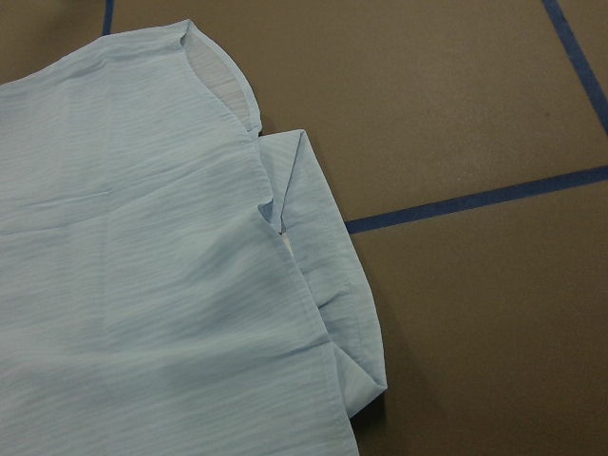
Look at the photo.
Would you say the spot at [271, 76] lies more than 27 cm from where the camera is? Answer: yep
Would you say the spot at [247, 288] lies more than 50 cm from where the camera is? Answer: nope
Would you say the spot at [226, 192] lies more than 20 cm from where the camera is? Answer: yep
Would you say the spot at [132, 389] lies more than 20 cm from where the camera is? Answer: yep
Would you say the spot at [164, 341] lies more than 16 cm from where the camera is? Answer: yep
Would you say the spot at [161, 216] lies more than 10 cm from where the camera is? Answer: yep
